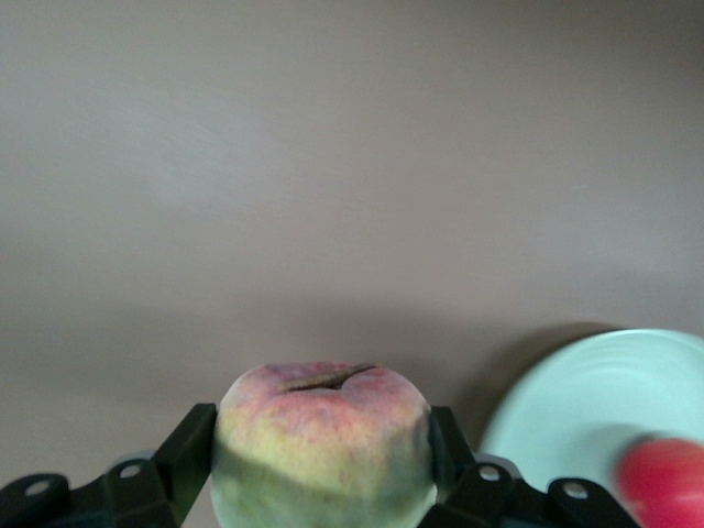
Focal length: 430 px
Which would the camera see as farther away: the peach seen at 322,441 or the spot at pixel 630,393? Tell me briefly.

The farther one is the spot at pixel 630,393.

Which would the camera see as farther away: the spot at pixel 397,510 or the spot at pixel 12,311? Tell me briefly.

The farther one is the spot at pixel 12,311.

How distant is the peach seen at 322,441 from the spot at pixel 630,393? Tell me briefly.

Looks like 30.7 centimetres.

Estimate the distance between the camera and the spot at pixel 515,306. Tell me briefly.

The depth is 32.5 centimetres.

